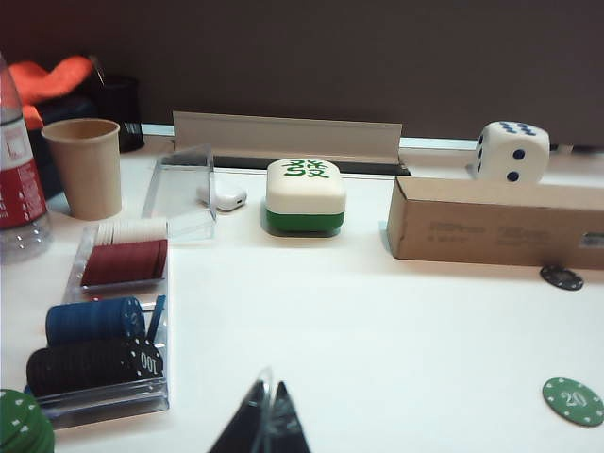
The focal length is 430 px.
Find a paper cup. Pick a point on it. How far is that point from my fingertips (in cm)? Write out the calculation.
Where the fingertips would meet: at (268, 399), depth ≈ 9.5 cm
Paper cup: at (86, 167), depth ≈ 44.3 cm
Forward = object depth − fingertip depth = 44.3 − 9.5 = 34.8 cm
Right of the fingertips ≈ -22.1 cm
Down from the fingertips ≈ -10.0 cm
Distance = √(forward² + right² + down²) = √(34.8² + (-22.1)² + (-10.0)²) = 42.4 cm
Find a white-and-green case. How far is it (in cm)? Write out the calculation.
Location: (304, 197)
Edges: (265, 197), (345, 197)
Size in pixels = 345 − 265 = 80 px
Actual size ≈ 8.4 cm
Distance from the camera = focal length × actual size ÷ size in pixels = 430 × 8.4 ÷ 80 = 45.1 cm
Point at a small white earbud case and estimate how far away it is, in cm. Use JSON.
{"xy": [225, 197], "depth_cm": 50.4}
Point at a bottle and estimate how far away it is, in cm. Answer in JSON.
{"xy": [19, 180], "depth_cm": 37.1}
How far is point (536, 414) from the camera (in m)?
0.280
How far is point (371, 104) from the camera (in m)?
0.711
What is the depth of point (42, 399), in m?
0.247
